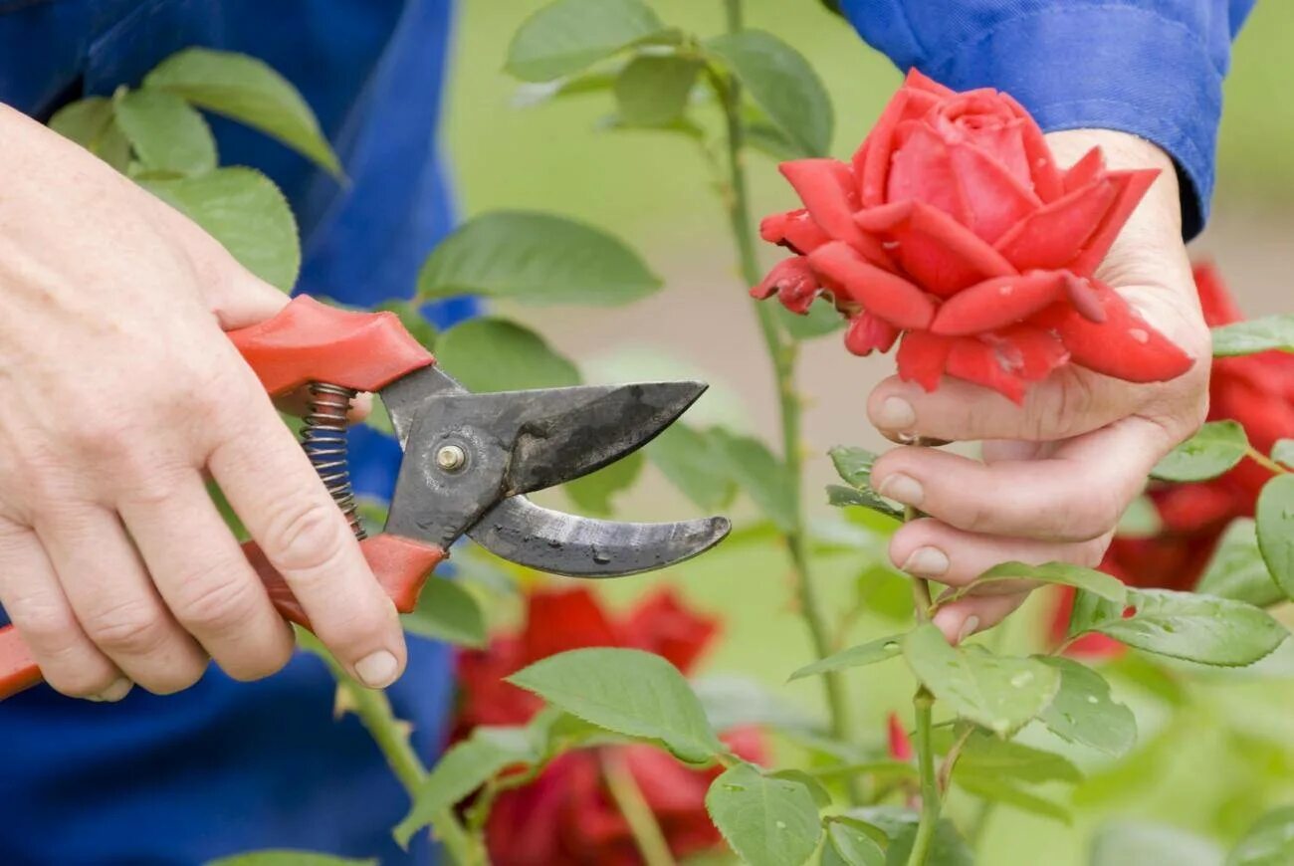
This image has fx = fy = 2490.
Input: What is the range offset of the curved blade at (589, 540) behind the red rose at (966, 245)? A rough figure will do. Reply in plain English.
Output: About 94 millimeters further away.
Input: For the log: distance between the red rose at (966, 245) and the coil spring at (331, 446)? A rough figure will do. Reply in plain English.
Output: Around 173 millimeters.
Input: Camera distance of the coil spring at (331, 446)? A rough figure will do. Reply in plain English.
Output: 590 millimeters or so.
